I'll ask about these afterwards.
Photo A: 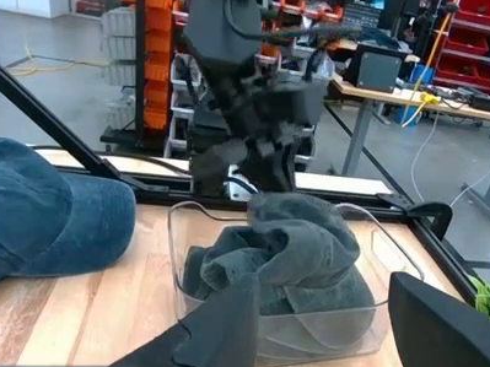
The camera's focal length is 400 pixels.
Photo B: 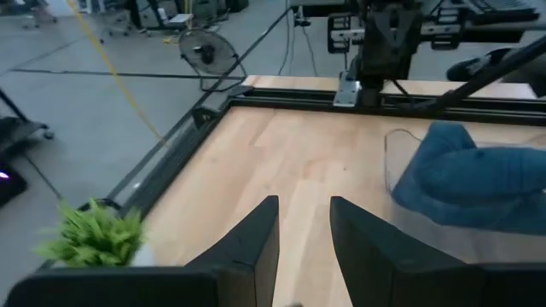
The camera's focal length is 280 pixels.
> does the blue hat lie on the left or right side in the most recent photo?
Right.
